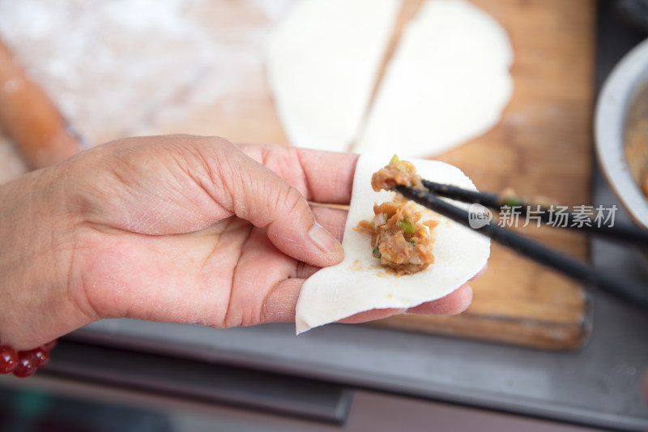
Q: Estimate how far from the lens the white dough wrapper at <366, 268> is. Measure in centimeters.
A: 28.2
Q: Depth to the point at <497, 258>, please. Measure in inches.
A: 14.2
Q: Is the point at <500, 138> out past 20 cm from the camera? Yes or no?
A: yes
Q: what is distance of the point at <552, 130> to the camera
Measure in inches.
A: 16.0
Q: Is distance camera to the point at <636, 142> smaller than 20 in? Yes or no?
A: yes
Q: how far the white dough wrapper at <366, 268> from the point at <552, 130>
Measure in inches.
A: 7.5
